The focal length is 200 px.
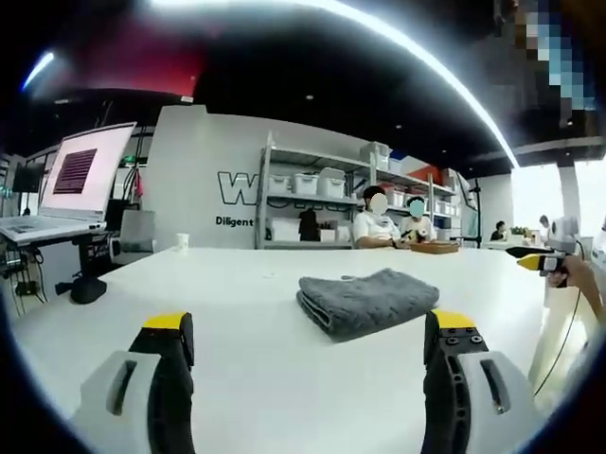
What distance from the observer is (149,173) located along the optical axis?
227.0 centimetres

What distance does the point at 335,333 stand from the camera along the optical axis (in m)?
0.244

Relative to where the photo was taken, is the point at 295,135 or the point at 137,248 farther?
the point at 295,135

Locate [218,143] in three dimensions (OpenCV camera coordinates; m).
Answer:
(-1.461, -1.379, 2.889)

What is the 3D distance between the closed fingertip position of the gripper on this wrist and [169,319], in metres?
0.084

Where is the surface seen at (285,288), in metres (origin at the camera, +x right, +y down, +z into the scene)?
(-0.050, 0.146, 0.459)

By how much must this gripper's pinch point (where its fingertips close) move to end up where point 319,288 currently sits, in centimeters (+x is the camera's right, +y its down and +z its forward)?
(2.6, 6.1, 22.6)

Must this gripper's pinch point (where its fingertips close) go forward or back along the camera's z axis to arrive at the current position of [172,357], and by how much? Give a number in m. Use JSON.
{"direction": "back", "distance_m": 0.069}

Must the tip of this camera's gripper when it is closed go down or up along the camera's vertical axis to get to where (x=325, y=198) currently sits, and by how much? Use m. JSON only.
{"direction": "up", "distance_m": 0.440}

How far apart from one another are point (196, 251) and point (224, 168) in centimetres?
243.1

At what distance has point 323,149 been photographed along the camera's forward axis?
353.8 centimetres

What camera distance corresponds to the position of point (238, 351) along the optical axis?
19.0cm

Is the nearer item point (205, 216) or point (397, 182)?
point (205, 216)

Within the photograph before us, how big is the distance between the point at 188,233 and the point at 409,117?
4.287 meters

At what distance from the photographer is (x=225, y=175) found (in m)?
2.966

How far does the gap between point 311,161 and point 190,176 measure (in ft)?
6.165

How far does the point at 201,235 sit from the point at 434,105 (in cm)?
442.7

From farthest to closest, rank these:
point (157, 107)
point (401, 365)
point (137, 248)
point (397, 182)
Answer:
1. point (397, 182)
2. point (157, 107)
3. point (137, 248)
4. point (401, 365)

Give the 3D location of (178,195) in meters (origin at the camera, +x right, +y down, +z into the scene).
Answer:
(-1.905, -0.465, 2.523)

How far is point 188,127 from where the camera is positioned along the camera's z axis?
256.1 centimetres

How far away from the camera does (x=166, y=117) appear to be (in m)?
2.351

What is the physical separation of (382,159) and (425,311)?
3384 millimetres

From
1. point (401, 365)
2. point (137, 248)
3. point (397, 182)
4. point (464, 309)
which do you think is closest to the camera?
point (401, 365)

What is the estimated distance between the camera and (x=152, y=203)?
230.9 centimetres

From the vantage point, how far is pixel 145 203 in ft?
7.371

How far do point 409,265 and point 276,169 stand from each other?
273.9 centimetres

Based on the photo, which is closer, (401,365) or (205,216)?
(401,365)
